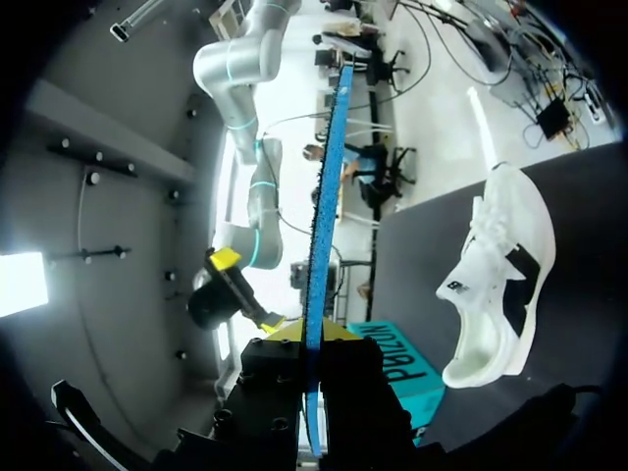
Prompt: What's the as-the-crow-flies distance from the surface at <154, 211> to the surface at <290, 102>? A rough figure will do.
Response: 117 inches.

Prompt: For the surface at <390, 272> and the surface at <154, 211>, whose distance to the camera is larger?
Response: The surface at <154, 211>.

Prompt: Find the depth of the surface at <300, 78>. A rough figure will do.
Response: 126 inches.

